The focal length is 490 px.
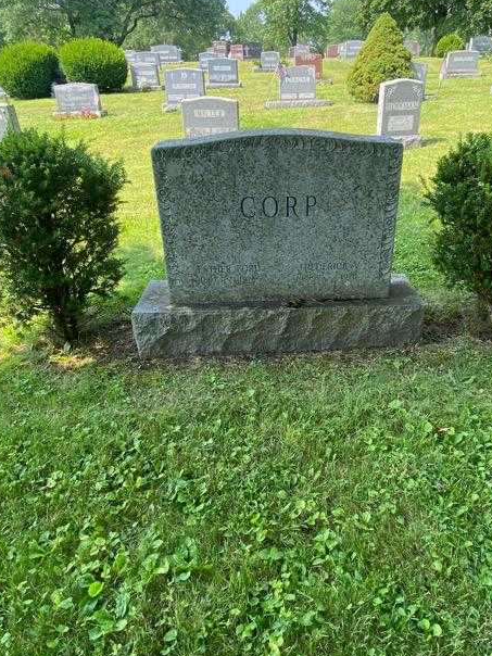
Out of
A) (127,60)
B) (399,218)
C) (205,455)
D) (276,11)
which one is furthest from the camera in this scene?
(276,11)

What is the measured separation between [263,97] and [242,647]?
16931mm

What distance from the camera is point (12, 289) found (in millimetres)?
3250

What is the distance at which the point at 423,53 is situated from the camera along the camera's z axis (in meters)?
34.0

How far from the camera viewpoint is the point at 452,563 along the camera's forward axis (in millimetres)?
2004

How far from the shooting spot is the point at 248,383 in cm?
318

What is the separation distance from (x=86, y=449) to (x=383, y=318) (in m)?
2.05

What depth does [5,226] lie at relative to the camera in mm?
3012

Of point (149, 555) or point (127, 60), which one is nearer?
point (149, 555)

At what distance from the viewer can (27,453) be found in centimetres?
279

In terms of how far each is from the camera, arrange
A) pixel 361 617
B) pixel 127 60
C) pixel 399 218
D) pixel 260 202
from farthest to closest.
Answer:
1. pixel 127 60
2. pixel 399 218
3. pixel 260 202
4. pixel 361 617

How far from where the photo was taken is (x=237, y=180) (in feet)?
10.1

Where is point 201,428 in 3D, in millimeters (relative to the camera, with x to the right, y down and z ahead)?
(-241, 559, 2826)

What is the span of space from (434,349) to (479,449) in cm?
100

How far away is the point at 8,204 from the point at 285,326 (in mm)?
1854

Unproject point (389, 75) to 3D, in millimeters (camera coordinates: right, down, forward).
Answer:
(3903, -6856, 12740)

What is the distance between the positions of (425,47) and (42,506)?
4155 cm

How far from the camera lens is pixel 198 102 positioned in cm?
919

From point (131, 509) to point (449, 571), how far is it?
142cm

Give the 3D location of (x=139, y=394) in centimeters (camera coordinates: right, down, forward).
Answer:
(-66, 41, 317)

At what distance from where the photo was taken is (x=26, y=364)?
364 cm

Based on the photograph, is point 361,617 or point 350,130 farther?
point 350,130

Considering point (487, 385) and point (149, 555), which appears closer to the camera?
point (149, 555)
